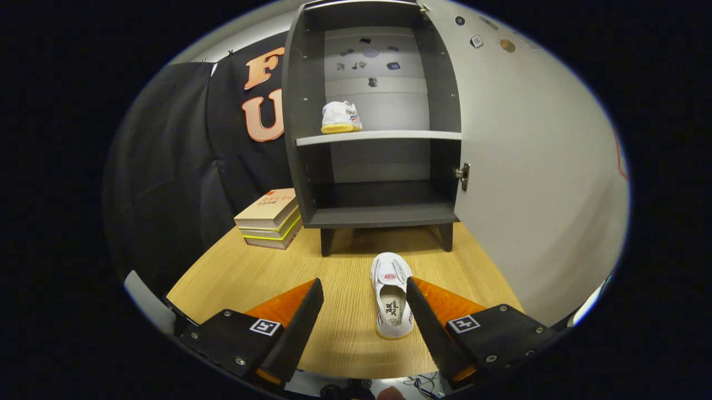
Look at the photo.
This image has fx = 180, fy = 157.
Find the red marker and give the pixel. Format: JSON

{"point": null}

Please tell me the depth of the spot at [412, 155] as seen from the camera. In mm, please. No need to be exact. Format: JSON

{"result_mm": 549}

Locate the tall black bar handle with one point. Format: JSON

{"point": null}

how far away is the wooden table near [250, 278] from the camera in this shot
In mm, please. No need to be exact. Format: JSON

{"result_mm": 349}

Can the camera see the shoe cabinet right now? Format: JSON

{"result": true}

